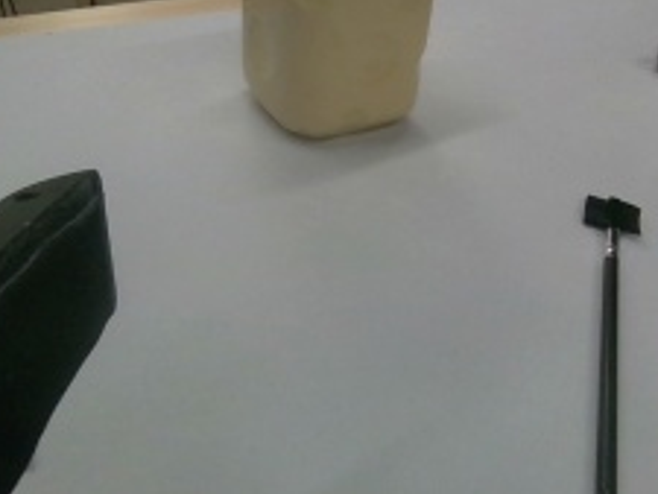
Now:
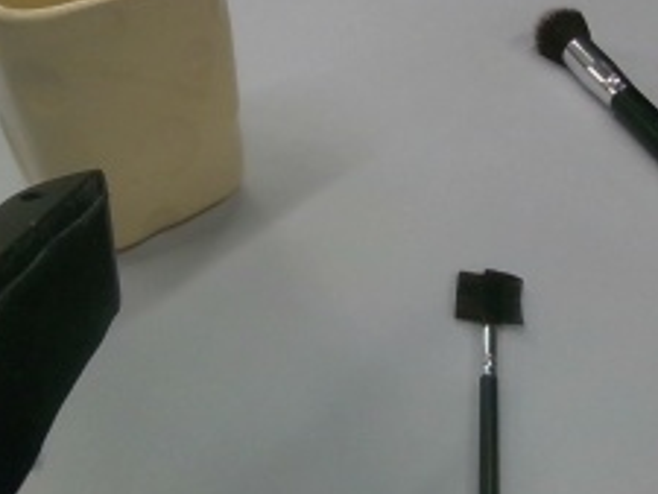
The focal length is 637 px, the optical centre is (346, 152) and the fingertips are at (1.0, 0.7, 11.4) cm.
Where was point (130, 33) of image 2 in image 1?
out of view
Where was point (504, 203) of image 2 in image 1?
[626, 161]
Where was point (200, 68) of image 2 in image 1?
out of view
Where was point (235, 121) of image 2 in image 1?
[420, 59]
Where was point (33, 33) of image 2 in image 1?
out of view
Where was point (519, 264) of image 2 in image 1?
[638, 199]
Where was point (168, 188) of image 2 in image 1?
[365, 94]
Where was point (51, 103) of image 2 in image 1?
[313, 1]
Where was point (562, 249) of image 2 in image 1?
out of view
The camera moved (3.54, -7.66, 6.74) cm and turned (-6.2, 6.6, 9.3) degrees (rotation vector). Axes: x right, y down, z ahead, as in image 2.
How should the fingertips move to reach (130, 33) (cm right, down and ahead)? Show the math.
Same point in image 1: out of view, so can't triangulate
Depth by eye ≈ 20.6 cm
Right of the camera = (x - centre x) · depth / focal length = (130 - 346) · 20.6 / 637 = -7.0 cm
Down from the camera = (y - centre y) · depth / focal length = (33 - 152) · 20.6 / 637 = -3.8 cm
Offset = (right, down, depth) - fingertips = (-7.0, -3.8, 20.6) - (1.0, 0.7, 11.4) = (-8.0, -4.5, 9.2) cm
Is that point where the fingertips would close? no
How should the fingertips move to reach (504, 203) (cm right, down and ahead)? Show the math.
Same point in image 1: (626, 161)
Lens distortion: small
Corrected for the turn = (626, 161) rotated by (6.2, -6.6, -9.3) degrees = (537, 55)
Shift in y = 55 - 203 = -148 px
Pixels from centre = 55 - 152 = -97 px
Depth = (focal length · move down - pixels from centre · move ahead) / shift = (637 · (-7.66) - (-97) · 6.74) / (-148) = (-4879.42 - (-653.78)) / (-148) = -4225.64 / (-148) = 28.6 cm
Right of the camera = (x - centre x) · depth / focal length = (504 - 346) · 28.6 / 637 = 7.1 cm
Down from the camera = (y - centre y) · depth / focal length = (203 - 152) · 28.6 / 637 = 2.3 cm
Offset = (right, down, depth) - fingertips = (7.1, 2.3, 28.6) - (1.0, 0.7, 11.4) = (6.1, 1.6, 17.2) cm
Is that point where the fingertips would close? no
